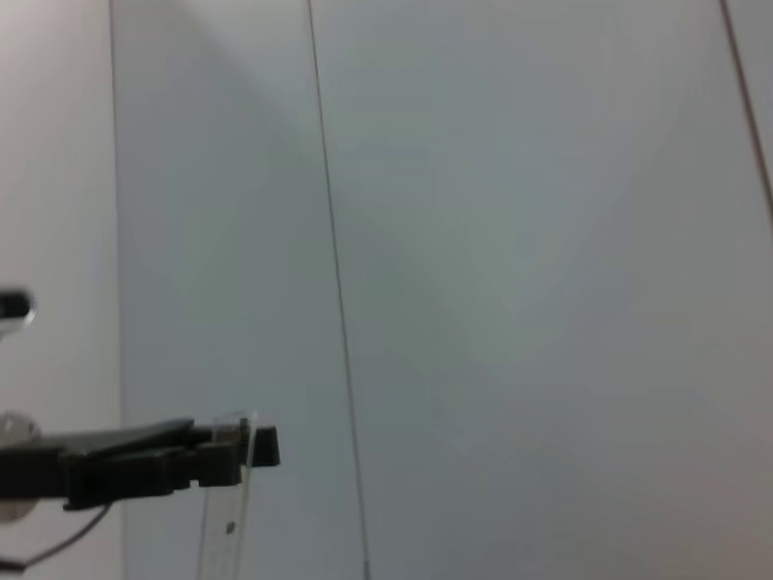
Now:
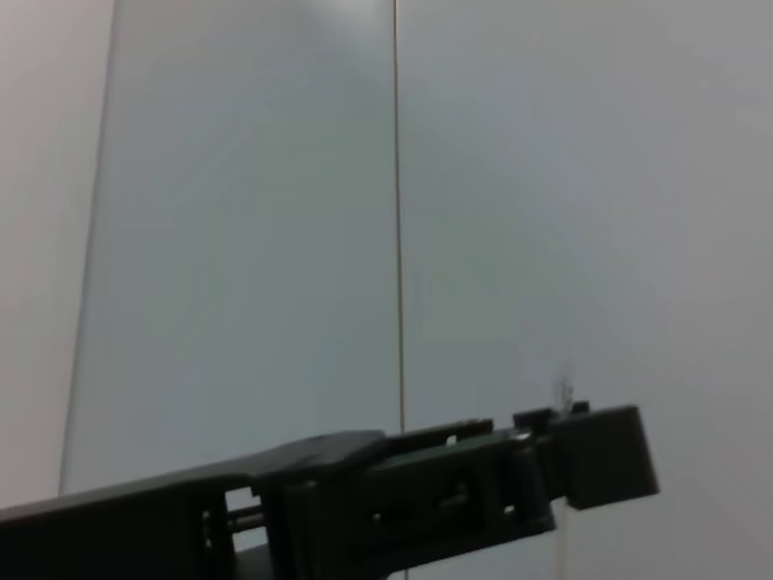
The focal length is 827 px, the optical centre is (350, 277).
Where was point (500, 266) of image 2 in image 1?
[410, 306]
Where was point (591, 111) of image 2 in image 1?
[460, 185]
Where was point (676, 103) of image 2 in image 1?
[513, 177]
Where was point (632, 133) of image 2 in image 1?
[487, 201]
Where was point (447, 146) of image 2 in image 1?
[367, 214]
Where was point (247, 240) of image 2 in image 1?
[236, 294]
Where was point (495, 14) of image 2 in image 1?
[390, 108]
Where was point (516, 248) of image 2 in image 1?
[419, 292]
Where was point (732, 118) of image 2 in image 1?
[549, 188]
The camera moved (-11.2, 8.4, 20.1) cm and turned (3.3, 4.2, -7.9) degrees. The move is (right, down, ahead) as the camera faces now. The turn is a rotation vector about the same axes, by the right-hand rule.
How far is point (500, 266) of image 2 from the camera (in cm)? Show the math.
Same point in image 1: (410, 306)
Lens distortion: small
Without the rotation = (410, 306) rotated by (-3.3, -4.2, 7.9) degrees = (342, 357)
Parallax in x = 342 - 500 = -158 px
Pixels from centre = 342 - 350 = -8 px
Depth = (focal length * move right - pixels from centre * move ahead) / parallax = (827 * (-11.2) - (-8) * 20.1) / (-158) = (-9262.4 - (-160.8)) / (-158) = -9101.6 / (-158) = 57.6 cm
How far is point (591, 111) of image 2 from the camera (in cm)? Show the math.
Same point in image 1: (460, 185)
Lens distortion: small
Without the rotation = (460, 185) rotated by (-3.3, -4.2, 7.9) degrees = (407, 245)
Parallax in x = 407 - 591 = -184 px
Pixels from centre = 407 - 350 = 57 px
Depth = (focal length * move right - pixels from centre * move ahead) / parallax = (827 * (-11.2) - 57 * 20.1) / (-184) = (-9262.4 - 1145.7) / (-184) = -10408.1 / (-184) = 56.6 cm
